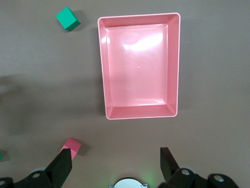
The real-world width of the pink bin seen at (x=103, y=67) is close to 0.242 metres.
